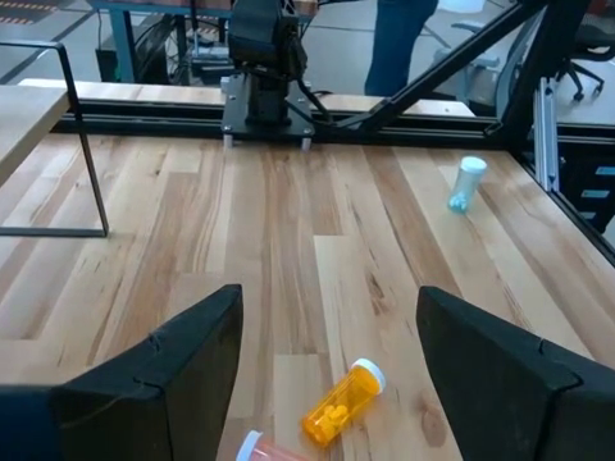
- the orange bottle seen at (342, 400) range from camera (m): 0.284
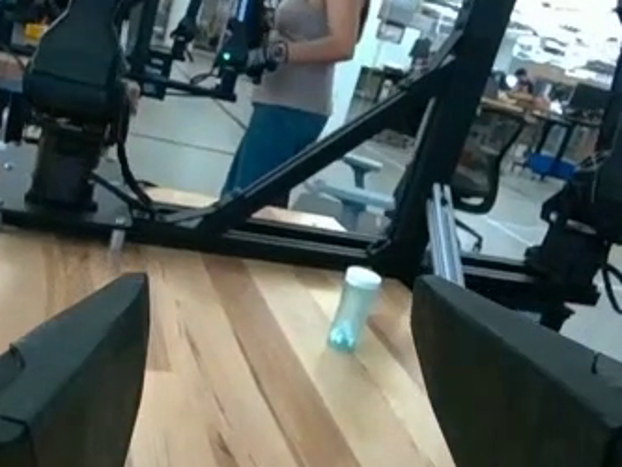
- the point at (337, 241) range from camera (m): 0.681
